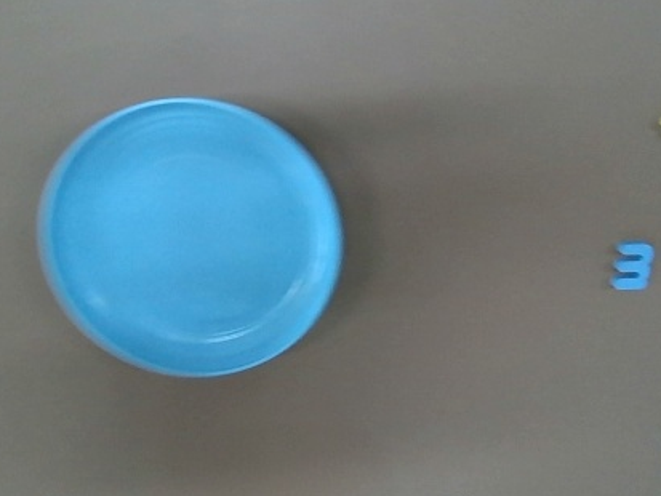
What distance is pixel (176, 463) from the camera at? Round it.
~0.50 meters.
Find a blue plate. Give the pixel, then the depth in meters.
(191, 234), 0.43 meters
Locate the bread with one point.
No bread in this image.
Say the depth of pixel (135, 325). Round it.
~0.44 meters.
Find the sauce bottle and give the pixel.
No sauce bottle in this image.
